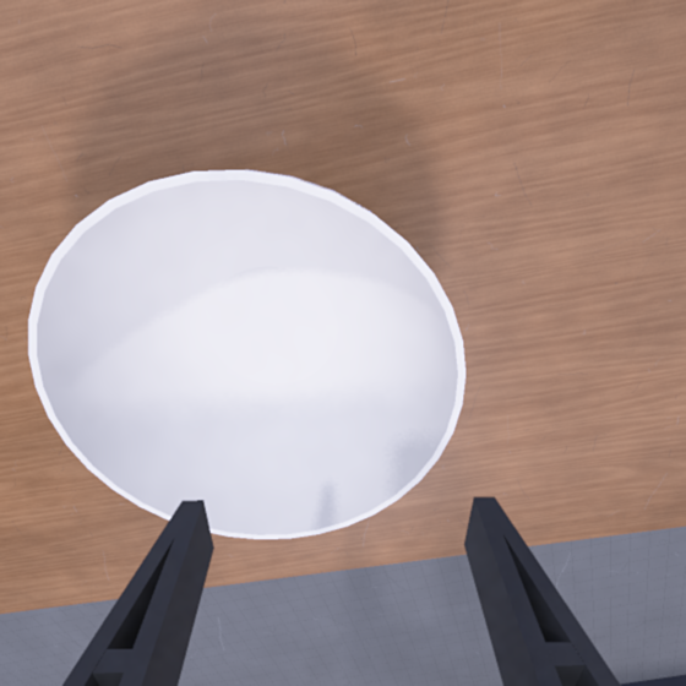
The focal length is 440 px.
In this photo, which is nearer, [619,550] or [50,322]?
[50,322]

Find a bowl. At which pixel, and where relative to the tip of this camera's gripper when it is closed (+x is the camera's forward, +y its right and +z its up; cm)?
(246,353), offset (15.1, -5.2, 3.3)

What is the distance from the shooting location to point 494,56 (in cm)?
18.5

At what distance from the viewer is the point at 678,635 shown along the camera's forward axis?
1.263 feet

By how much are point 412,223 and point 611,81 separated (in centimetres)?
10.1

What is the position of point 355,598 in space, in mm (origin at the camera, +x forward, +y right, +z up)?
(358, 10, -206)

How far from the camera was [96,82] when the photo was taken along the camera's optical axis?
0.19 metres

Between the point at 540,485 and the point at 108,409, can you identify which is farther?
the point at 540,485

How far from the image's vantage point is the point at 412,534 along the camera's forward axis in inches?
12.66

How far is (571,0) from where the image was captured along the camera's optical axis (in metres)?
0.18

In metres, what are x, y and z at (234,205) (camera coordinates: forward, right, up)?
(0.188, -0.046, 0.058)

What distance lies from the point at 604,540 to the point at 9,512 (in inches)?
16.79

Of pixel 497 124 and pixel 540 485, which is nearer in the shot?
pixel 497 124

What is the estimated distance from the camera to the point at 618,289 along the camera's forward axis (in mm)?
234

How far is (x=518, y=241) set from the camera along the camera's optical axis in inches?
8.71

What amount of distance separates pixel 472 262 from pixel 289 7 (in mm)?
136

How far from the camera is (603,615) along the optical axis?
37.1 centimetres

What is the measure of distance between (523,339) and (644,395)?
88mm
